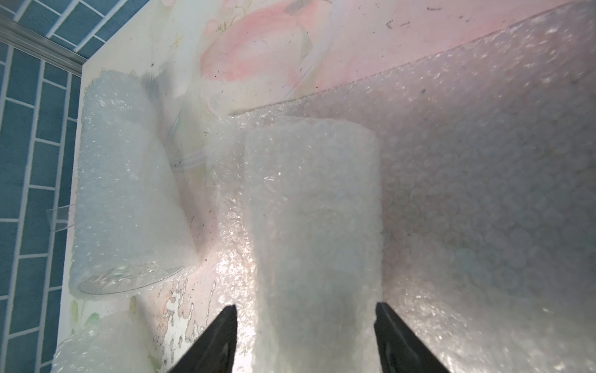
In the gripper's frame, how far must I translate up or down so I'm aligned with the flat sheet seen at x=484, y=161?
4.6 cm up.
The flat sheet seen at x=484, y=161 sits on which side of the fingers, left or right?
Right.
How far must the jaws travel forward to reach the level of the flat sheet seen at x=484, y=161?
Approx. 6.4 cm.
